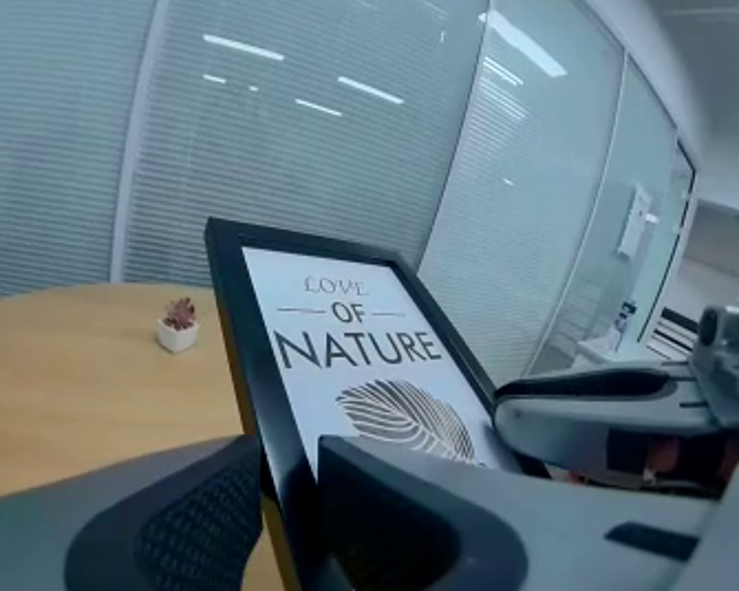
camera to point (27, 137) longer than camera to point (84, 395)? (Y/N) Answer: Y
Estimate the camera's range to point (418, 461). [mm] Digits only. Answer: 88
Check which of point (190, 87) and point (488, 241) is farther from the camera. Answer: point (488, 241)
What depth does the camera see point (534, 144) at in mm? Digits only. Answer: 1461
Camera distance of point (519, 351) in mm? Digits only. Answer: 2015
